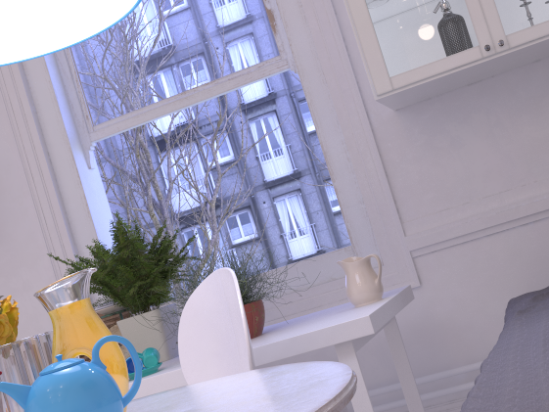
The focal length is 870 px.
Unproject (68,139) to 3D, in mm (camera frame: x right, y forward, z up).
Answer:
(-858, 3658, 278)

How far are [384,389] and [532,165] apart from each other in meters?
0.98

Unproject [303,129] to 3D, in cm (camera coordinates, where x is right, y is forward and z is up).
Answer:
(23, 678, 59)

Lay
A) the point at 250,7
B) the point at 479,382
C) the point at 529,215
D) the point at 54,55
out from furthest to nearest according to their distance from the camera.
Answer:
the point at 54,55 → the point at 250,7 → the point at 529,215 → the point at 479,382

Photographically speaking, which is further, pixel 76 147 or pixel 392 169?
pixel 76 147

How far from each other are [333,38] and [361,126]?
0.35 meters

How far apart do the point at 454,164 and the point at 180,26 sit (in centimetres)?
129

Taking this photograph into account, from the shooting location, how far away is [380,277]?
2.62 m

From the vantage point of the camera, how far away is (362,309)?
8.11 feet

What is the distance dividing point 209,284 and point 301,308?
1.25 metres

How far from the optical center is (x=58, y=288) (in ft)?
4.67

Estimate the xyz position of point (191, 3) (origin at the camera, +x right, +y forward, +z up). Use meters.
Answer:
(-0.34, 3.60, 0.83)

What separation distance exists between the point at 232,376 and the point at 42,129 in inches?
90.5

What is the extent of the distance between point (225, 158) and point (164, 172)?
0.54m

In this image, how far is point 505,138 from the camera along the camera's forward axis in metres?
3.10

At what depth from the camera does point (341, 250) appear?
3.32 meters

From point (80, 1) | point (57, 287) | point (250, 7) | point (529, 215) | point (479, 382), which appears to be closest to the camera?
point (57, 287)

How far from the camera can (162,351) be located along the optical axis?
2.88m

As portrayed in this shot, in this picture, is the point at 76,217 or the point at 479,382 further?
the point at 76,217

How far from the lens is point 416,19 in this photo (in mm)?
2791

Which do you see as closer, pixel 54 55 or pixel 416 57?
pixel 416 57

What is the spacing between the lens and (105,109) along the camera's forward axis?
3.73m

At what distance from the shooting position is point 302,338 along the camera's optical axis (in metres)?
2.28
